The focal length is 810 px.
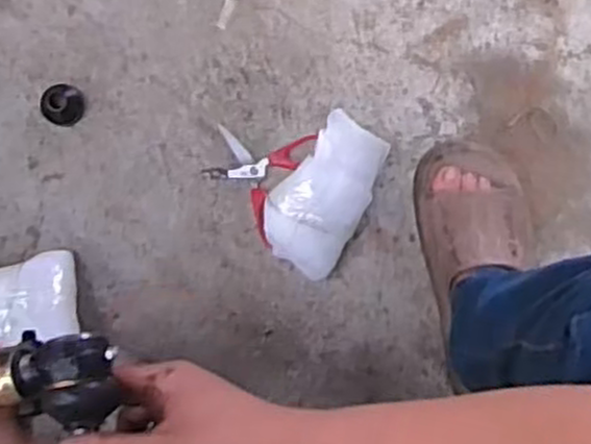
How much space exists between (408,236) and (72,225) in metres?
0.353

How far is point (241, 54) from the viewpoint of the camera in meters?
0.869

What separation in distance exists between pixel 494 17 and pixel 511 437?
591 millimetres

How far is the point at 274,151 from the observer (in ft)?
2.845

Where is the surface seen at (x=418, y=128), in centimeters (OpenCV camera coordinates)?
(13.2, -10.2, 87.8)

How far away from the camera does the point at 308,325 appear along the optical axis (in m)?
0.862

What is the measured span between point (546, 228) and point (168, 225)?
398 mm

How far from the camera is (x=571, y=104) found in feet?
2.895

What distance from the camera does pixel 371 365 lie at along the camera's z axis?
0.865 m

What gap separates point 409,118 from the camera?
878 millimetres

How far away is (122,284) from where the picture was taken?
2.777 ft

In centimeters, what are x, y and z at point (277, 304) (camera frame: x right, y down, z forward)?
(-1.9, 8.4, 85.8)

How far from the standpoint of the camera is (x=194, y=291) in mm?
853

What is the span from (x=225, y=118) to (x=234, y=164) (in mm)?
51

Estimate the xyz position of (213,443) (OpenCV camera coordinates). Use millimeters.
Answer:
(-43, 114, 433)

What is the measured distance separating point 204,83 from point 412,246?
0.922 feet

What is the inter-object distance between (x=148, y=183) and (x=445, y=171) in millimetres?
313

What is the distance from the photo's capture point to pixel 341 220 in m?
0.819
